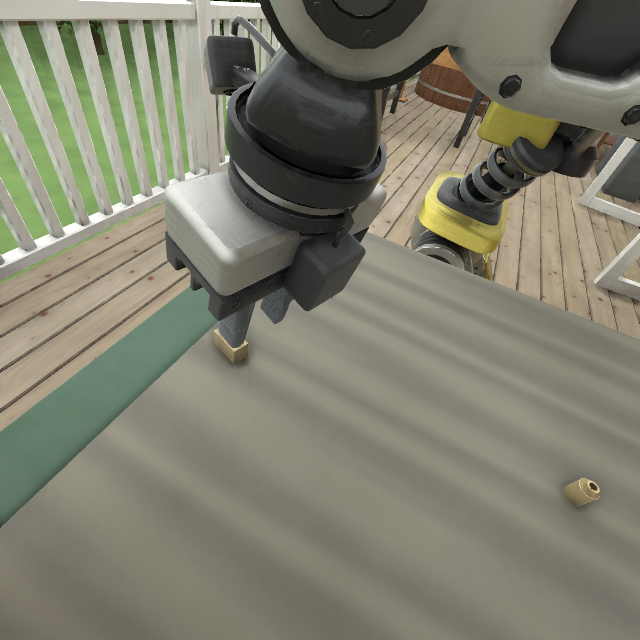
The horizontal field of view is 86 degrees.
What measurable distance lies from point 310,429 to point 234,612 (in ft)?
0.405

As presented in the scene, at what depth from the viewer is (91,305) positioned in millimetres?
1415

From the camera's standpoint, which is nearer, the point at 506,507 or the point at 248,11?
the point at 506,507

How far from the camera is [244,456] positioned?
25.9 cm

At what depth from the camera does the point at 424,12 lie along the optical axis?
86 millimetres

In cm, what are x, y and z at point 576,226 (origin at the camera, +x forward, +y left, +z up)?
(276.2, -208.8, 76.1)

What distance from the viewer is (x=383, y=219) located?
2.323 m

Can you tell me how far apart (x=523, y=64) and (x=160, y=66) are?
6.695 ft

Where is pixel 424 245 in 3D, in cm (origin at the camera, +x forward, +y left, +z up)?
(65.0, -20.0, 14.3)

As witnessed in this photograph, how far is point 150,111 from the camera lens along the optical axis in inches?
63.94

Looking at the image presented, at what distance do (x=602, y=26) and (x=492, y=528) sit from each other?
0.288 meters

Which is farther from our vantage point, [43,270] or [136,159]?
[136,159]

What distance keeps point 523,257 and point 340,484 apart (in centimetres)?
247.9

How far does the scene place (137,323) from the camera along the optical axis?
138.9cm

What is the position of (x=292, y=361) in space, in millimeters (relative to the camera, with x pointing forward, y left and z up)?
(328, 27, -40)

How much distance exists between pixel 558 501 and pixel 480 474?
6.4 cm

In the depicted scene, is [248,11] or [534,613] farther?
[248,11]

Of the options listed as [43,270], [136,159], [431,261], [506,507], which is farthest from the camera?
[136,159]

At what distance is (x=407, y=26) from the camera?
8.7 centimetres

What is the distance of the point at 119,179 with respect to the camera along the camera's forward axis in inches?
64.28

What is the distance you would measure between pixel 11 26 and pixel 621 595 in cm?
182.2

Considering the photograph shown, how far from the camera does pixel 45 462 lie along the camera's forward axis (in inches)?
9.69

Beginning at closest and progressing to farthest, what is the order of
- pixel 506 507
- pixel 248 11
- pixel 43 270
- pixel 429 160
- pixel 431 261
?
pixel 506 507, pixel 431 261, pixel 43 270, pixel 248 11, pixel 429 160
